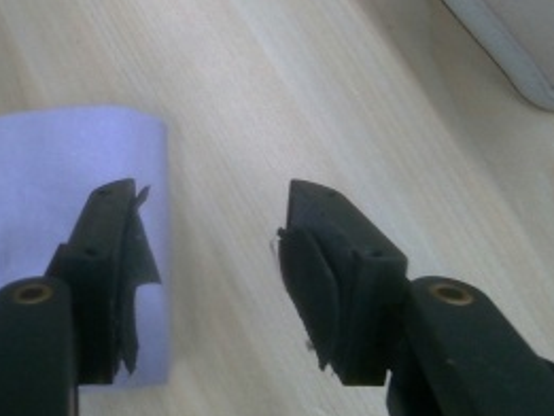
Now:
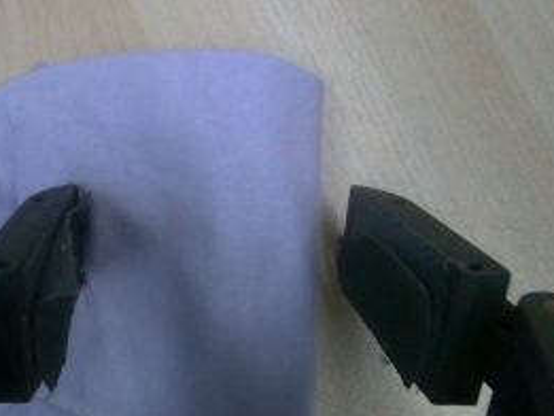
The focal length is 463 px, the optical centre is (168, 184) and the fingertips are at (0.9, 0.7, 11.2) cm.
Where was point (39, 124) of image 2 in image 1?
out of view
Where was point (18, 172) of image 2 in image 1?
out of view
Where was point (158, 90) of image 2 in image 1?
[50, 136]
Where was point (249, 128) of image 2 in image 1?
[109, 157]
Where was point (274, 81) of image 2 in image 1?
[126, 124]
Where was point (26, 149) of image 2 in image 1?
out of view
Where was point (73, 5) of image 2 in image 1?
out of view
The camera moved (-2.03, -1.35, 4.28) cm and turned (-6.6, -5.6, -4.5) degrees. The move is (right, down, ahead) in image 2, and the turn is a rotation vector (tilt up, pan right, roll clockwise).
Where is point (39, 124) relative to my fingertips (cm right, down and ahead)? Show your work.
Match in image 1: out of view, so can't triangulate
Estimated depth ≈ 10.2 cm
Right of the camera = (x - centre x) · depth / focal length = (39 - 168) · 10.2 / 463 = -2.8 cm
Down from the camera = (y - centre y) · depth / focal length = (124 - 184) · 10.2 / 463 = -1.3 cm
Offset = (right, down, depth) - fingertips = (-2.8, -1.3, 10.2) - (0.9, 0.7, 11.2) = (-3.7, -2.0, -1.0) cm
Between the fingers? no
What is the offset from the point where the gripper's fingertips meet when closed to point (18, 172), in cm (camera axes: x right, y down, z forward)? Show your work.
Match in image 1: out of view, so can't triangulate
Estimated depth ≈ 10.3 cm
Right of the camera = (x - centre x) · depth / focal length = (18 - 168) · 10.3 / 463 = -3.3 cm
Down from the camera = (y - centre y) · depth / focal length = (172 - 184) · 10.3 / 463 = -0.3 cm
Offset = (right, down, depth) - fingertips = (-3.3, -0.3, 10.3) - (0.9, 0.7, 11.2) = (-4.2, -1.0, -0.9) cm
Between the fingers? maybe
